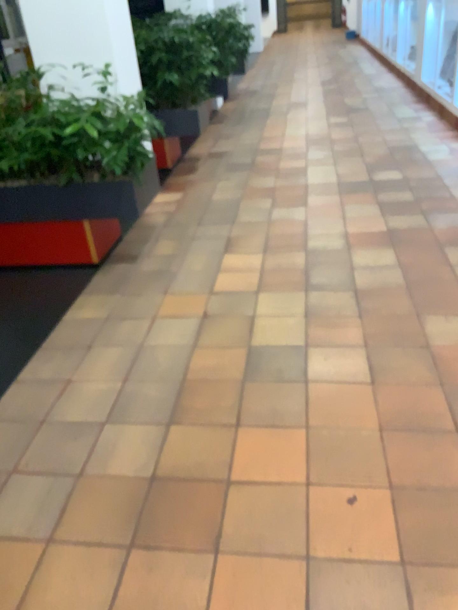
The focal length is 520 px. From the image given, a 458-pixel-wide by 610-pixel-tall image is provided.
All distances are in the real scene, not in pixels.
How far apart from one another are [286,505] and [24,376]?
4.34ft

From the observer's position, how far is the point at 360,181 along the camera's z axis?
13.5 feet

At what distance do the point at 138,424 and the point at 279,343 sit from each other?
72 centimetres

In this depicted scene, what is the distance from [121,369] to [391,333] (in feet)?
3.91

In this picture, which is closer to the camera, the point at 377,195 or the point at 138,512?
the point at 138,512

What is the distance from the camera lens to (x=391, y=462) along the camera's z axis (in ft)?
5.46

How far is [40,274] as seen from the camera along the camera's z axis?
10.4 ft

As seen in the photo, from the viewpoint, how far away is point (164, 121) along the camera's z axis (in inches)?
180

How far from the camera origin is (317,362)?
2.16 meters

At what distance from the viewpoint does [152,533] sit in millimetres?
1521

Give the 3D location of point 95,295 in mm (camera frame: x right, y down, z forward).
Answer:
(-734, -16, 2859)

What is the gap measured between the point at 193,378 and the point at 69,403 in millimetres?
509

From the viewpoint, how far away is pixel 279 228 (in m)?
3.46

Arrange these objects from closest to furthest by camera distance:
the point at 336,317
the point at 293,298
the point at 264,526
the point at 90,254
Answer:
the point at 264,526
the point at 336,317
the point at 293,298
the point at 90,254

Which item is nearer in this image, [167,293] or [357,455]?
[357,455]

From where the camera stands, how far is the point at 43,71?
3.44 meters

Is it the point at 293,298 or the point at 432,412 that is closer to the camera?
the point at 432,412

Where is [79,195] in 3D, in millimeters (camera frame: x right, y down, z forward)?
(-837, -578, 2895)

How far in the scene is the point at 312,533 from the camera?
1474 mm

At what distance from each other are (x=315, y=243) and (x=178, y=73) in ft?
7.40

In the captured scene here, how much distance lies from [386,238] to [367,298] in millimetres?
744

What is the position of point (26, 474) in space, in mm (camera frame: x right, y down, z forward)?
(-692, 604, 1770)

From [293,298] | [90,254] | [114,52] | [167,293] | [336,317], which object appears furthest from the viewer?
[114,52]
